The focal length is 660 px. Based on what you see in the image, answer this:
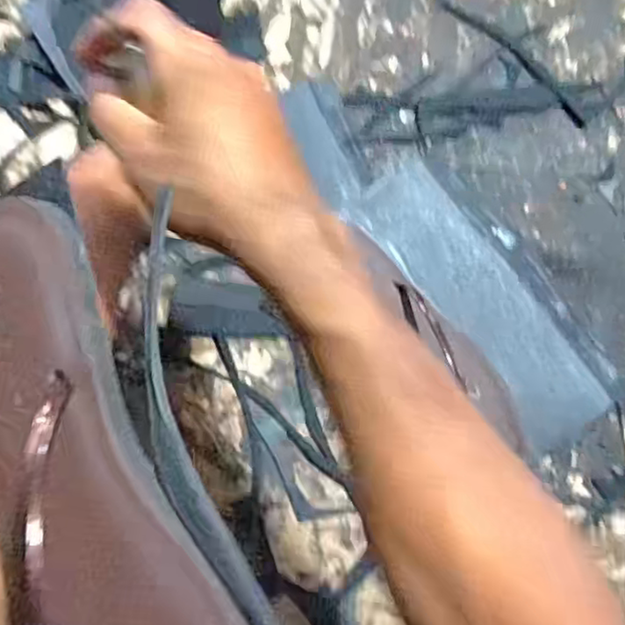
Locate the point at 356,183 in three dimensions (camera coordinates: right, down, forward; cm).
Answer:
(4.0, -11.5, 59.2)

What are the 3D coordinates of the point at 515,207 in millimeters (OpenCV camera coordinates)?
(187, -96, 605)

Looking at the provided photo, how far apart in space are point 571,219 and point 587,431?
19.2 cm

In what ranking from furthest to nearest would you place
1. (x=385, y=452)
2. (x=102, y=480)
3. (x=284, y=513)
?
(x=284, y=513) → (x=385, y=452) → (x=102, y=480)

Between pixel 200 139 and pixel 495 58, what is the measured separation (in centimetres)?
44.6

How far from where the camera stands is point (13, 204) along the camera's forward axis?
0.258 m

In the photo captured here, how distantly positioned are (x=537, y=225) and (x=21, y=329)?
484 millimetres

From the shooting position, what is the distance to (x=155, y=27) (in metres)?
0.281

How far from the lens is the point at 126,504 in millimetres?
239

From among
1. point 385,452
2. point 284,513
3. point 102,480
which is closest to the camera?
point 102,480

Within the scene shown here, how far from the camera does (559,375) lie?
0.579 metres

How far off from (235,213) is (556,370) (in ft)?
1.308

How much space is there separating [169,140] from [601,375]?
0.453m

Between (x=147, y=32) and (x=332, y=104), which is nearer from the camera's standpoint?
(x=147, y=32)

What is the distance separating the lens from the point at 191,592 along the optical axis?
23.4cm

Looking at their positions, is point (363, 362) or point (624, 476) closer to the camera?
point (363, 362)

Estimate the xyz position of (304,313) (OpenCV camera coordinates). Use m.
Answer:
(-0.003, 0.000, 0.277)

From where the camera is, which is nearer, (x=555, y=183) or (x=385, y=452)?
(x=385, y=452)

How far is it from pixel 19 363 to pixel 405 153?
447 millimetres

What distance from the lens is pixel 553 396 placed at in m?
0.579

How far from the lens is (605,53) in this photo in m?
0.624

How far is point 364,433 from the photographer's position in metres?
0.272

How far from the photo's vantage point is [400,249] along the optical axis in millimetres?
582
